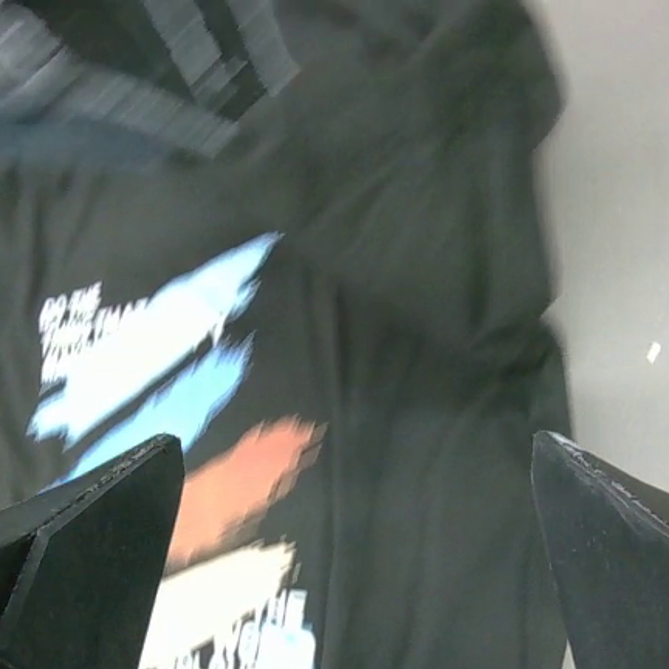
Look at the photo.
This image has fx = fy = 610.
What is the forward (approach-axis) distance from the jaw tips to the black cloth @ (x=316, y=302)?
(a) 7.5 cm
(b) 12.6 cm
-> (b) 12.6 cm
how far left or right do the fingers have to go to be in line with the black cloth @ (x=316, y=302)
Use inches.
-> 0.7 in left
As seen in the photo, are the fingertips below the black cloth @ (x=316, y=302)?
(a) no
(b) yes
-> (b) yes
